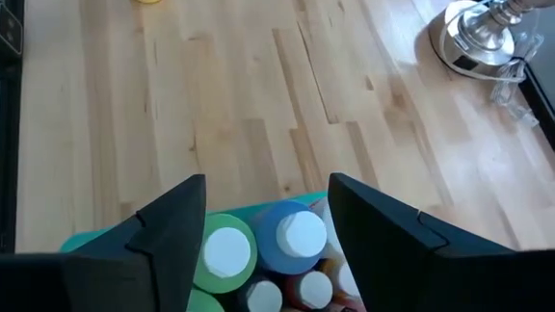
the white cap located at x=301, y=228 width across: 0.03 m
line length the white cap located at x=301, y=228 to the bottle located at x=228, y=250: 0.05 m
